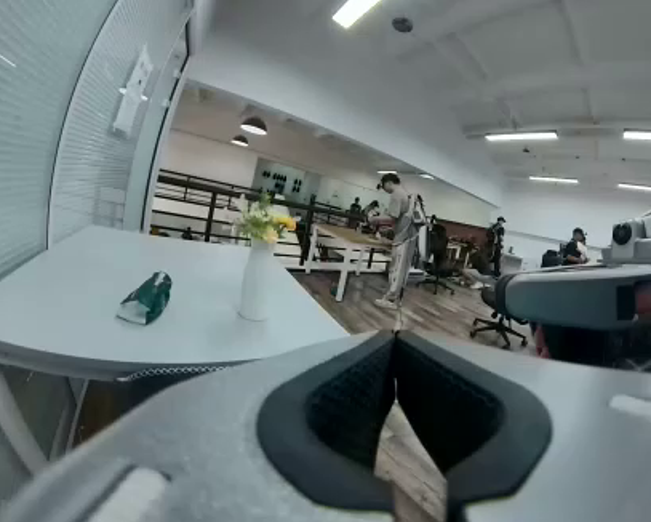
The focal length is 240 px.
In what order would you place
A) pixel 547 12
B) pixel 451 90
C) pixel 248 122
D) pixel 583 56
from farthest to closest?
pixel 248 122 → pixel 451 90 → pixel 583 56 → pixel 547 12

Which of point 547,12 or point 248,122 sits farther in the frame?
point 248,122

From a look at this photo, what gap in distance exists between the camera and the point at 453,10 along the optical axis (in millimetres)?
1521

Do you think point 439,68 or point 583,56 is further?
point 439,68

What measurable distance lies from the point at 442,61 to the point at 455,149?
2.03 m

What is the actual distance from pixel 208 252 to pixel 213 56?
2.71 meters

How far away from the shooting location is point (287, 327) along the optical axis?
0.73m

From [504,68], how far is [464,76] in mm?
605

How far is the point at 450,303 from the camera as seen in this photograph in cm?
334.0

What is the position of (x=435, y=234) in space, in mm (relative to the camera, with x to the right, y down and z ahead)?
(1803, -402, 3669)

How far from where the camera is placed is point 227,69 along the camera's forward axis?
2415 millimetres

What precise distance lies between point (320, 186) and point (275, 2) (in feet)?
11.08

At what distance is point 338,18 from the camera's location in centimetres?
169.7

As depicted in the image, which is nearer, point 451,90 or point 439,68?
point 439,68

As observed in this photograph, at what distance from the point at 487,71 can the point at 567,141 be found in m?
2.35

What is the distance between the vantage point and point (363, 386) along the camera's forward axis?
0.09 metres

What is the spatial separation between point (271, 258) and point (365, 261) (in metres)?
3.81

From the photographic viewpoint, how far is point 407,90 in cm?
329.2

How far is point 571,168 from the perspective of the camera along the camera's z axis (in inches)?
127.69

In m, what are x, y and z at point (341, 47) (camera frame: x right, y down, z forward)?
(0.052, -3.081, 2.708)

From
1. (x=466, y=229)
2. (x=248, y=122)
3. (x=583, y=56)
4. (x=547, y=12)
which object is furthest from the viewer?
(x=466, y=229)

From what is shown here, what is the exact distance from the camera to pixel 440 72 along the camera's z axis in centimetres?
268.6

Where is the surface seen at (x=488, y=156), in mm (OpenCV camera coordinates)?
(3721, -2381, 4347)
